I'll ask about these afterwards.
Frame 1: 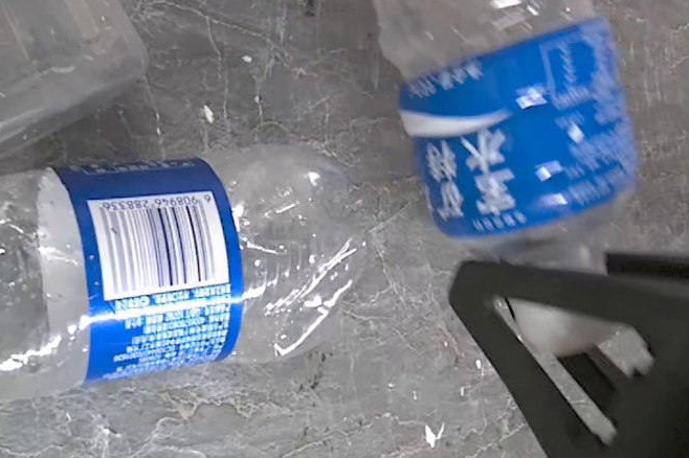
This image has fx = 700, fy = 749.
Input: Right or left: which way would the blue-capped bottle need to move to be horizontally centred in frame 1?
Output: Right
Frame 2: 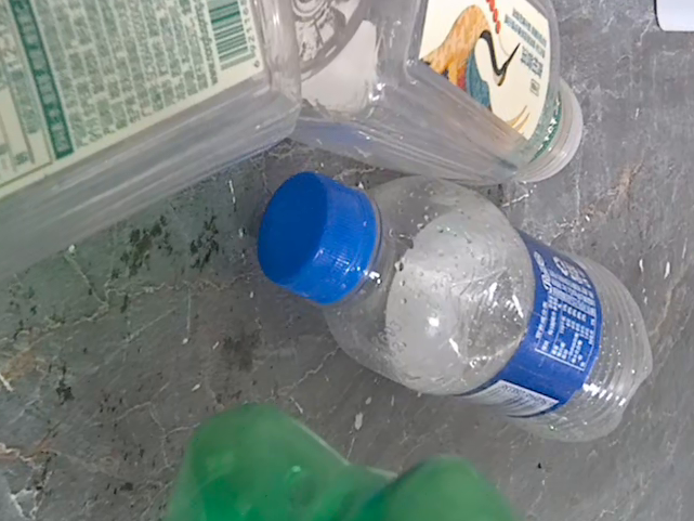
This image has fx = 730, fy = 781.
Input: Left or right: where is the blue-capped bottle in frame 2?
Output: Right
